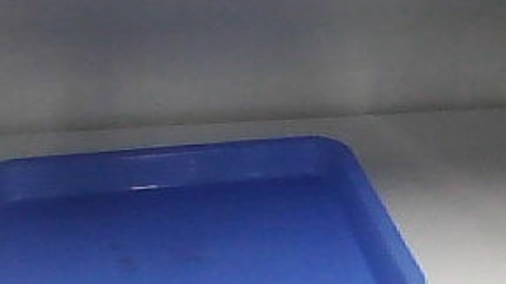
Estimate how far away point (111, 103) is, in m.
0.923
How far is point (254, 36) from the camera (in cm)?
92.2
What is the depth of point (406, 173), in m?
0.813
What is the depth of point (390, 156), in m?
0.844
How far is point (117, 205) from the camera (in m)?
0.749
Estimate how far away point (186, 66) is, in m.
0.922
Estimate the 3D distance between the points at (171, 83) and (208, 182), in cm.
17.3
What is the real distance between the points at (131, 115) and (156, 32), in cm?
9.3
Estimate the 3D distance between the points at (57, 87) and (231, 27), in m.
0.192
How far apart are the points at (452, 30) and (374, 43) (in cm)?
8.6
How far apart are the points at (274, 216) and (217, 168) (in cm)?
9.6
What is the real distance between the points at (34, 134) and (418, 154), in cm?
38.7
